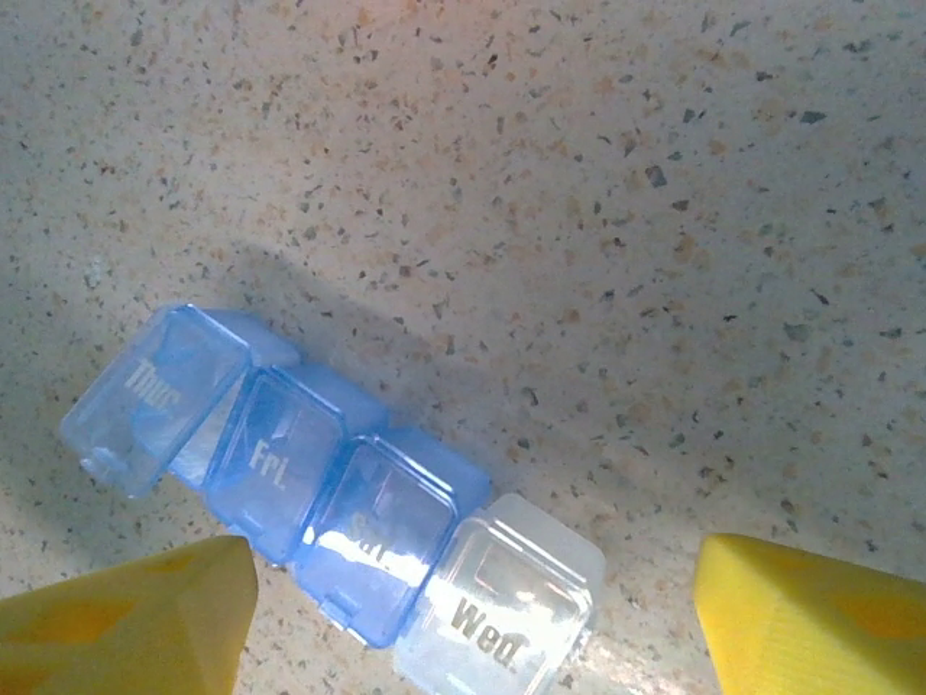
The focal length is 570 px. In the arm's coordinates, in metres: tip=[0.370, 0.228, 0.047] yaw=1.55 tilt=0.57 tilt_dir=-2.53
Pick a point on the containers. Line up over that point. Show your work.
Containers: pixel (334, 500)
Where the gripper would land: (499, 538)
Error right in the picture ≈ -0.036 m
Error up in the picture ≈ 0.003 m
Picture right, in the arm's axes = (cos(yaw), sin(yaw)) = (cos(1.55), sin(1.55)) = (0.021, 1.000)
Picture up, in the arm's axes = (-sin(yaw), cos(yaw)) = (-1.000, 0.021)
Move = error right × picture right + error up × picture up = -0.036 × (0.021, 1.000) + 0.003 × (-1.000, 0.021) = (-0.004, -0.036) m
New position = tip + move = (0.370, 0.228) + (-0.004, -0.036) = (0.366, 0.192) m
Length of the move = √((-0.004)² + (-0.036)²) = 0.036 m
Lined up already (within 0.02 m)? 0.036 ≥ 0.02, so no
